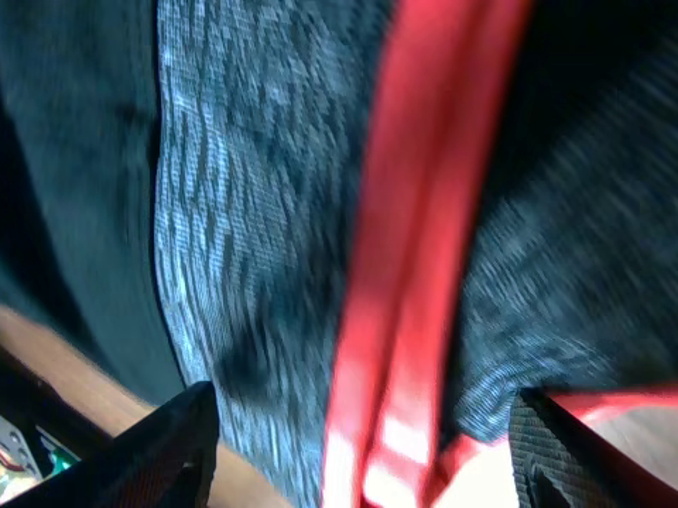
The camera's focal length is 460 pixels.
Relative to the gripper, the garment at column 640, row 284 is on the right.
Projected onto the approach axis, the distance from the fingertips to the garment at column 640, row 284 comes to 0.7 cm.
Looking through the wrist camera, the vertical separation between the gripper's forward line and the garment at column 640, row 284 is 2.9 cm up.
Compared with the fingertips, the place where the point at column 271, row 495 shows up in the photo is lower.
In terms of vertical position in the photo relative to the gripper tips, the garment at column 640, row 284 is further up.
